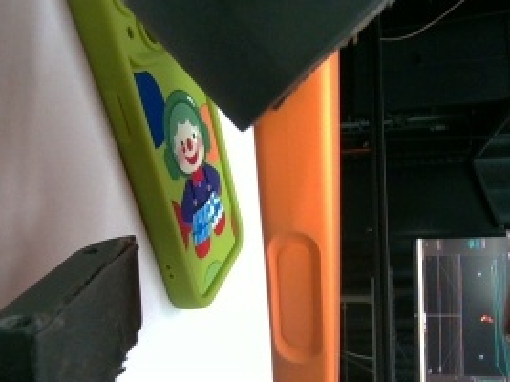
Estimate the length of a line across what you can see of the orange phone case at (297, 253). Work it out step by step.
Real size ~ 1.2 cm
Endpoints: (266, 253), (339, 253)
Size in the image = 339 - 266 = 73 px
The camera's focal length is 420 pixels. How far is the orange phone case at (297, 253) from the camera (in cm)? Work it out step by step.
Distance from the camera = focal length * real size / size in the image = 420 * 1.2 / 73 = 6.9 cm
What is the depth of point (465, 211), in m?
1.705
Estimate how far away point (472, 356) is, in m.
1.653
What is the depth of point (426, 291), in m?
1.660
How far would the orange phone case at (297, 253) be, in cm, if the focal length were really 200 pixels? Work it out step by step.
Distance from the camera = focal length * real size / size in the image = 200 * 1.2 / 73 = 3.3 cm
